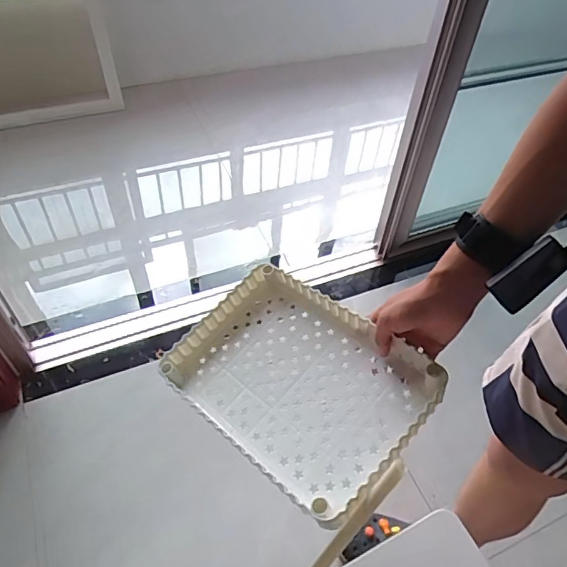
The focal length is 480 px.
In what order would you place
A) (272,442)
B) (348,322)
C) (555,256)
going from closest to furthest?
(555,256), (272,442), (348,322)

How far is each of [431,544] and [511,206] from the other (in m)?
0.473

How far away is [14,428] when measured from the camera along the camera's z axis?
122.6 centimetres

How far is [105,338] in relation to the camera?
53.78 inches

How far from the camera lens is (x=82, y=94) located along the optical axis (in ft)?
7.172

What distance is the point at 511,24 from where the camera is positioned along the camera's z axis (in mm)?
1088

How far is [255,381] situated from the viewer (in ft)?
1.880

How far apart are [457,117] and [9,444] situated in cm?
141.7

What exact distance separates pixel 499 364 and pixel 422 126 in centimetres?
79.6

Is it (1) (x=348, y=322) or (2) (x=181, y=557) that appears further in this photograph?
(2) (x=181, y=557)

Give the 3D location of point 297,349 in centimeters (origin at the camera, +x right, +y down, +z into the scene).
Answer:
(1.8, 7.9, 58.9)

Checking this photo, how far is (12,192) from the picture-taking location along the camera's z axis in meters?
2.416

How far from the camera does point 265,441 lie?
0.523 metres

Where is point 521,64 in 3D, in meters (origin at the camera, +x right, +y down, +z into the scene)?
(0.616, -0.566, 1.214)

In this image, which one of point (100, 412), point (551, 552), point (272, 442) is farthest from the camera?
point (100, 412)

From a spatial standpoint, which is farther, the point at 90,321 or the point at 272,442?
the point at 90,321

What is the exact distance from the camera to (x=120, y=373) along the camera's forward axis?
1.284 meters

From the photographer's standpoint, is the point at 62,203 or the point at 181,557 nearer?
the point at 181,557

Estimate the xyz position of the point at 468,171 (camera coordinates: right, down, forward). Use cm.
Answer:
(57.3, -34.7, 146.8)

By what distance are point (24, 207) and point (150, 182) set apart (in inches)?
26.06

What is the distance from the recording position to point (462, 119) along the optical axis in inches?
50.54

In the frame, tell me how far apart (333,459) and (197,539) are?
0.683 m

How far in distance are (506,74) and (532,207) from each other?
99.9cm
